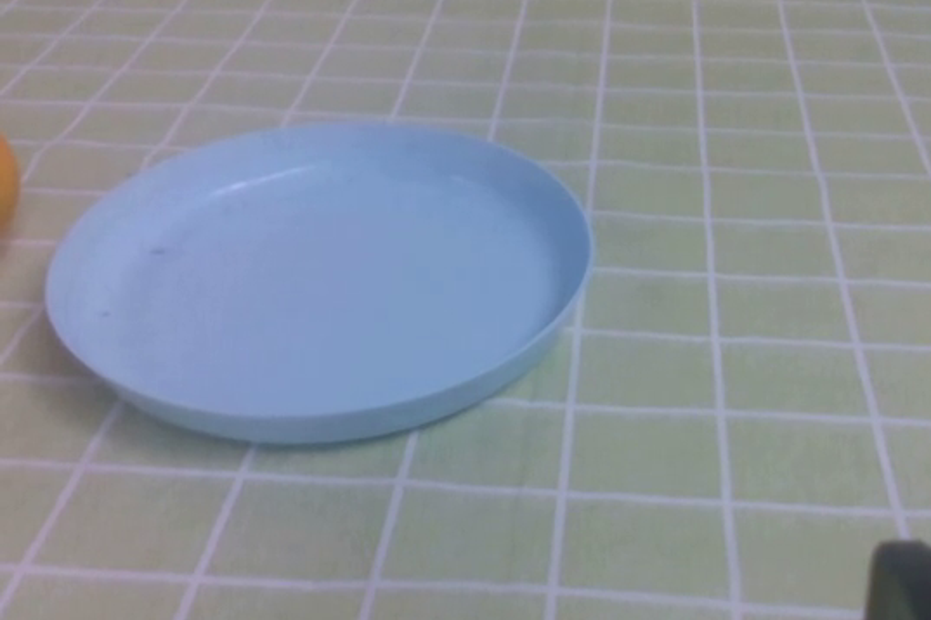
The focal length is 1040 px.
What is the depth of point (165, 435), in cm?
32.1
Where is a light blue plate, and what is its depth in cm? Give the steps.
Position in the image: (330, 283)
Edges: (47, 283), (585, 283)
Span in pixels = 585 − 47 = 538 px
True span ≈ 17.8 cm
Depth = focal length × true span / span in pixels = 1040 × 17.8 / 538 = 34.4 cm
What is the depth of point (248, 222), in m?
0.40
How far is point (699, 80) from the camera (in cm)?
50.4
